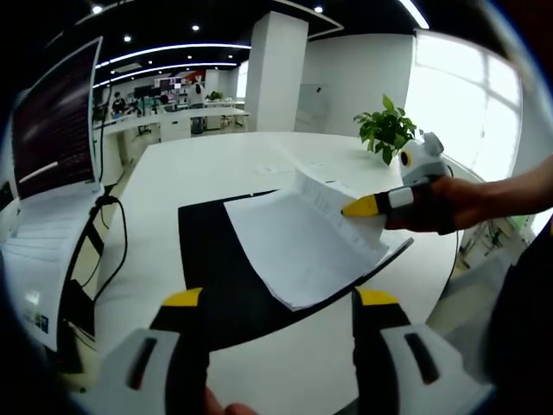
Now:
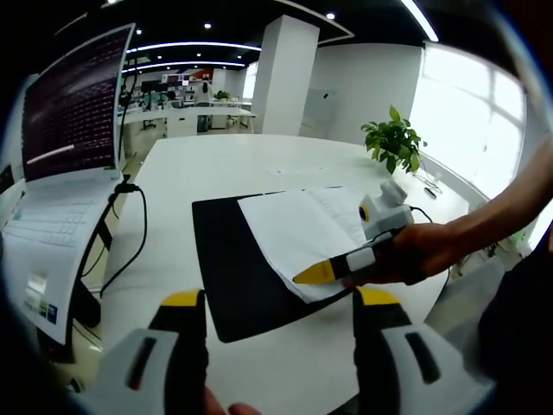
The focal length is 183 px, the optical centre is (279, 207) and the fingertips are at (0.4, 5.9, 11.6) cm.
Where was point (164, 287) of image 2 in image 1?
[151, 294]
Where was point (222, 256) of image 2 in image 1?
[206, 262]
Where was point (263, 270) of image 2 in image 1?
[248, 274]
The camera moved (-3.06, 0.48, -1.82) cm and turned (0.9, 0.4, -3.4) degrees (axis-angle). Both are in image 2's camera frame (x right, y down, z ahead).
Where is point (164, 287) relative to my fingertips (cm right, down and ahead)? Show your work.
Same point in image 1: (151, 294)
Lens distortion: too large to triangulate
Estimated depth ≈ 21.6 cm
Right of the camera ≈ -17.2 cm
Down from the camera ≈ 12.0 cm
From the fingertips = (right, down, depth) - fingertips = (-17.2, 12.0, 21.6) - (0.4, 5.9, 11.6) = (-17.6, 6.1, 10.0) cm
Would closing now pinch that exact spot? no
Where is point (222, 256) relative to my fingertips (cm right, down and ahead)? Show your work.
Same point in image 1: (206, 262)
Lens distortion: too large to triangulate
Estimated depth ≈ 29.2 cm
Right of the camera ≈ -9.6 cm
Down from the camera ≈ 8.3 cm
From the fingertips = (right, down, depth) - fingertips = (-9.6, 8.3, 29.2) - (0.4, 5.9, 11.6) = (-10.0, 2.4, 17.6) cm
Would closing now pinch that exact spot? no
